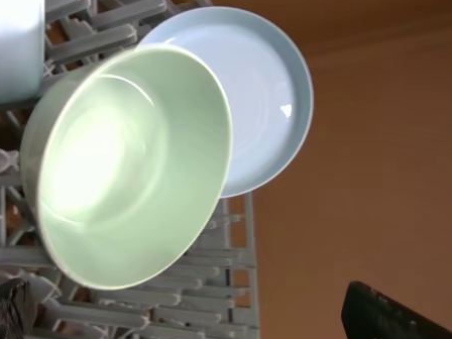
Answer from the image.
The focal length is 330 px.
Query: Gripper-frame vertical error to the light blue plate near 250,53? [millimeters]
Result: 46 mm up
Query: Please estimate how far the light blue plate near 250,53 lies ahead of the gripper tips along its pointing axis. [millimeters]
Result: 281 mm
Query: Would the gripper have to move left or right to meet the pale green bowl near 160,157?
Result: left
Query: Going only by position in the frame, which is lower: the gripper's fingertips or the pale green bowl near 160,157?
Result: the gripper's fingertips
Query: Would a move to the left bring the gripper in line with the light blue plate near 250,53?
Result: nope
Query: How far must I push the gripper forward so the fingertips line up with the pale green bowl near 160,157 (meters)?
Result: 0.131 m
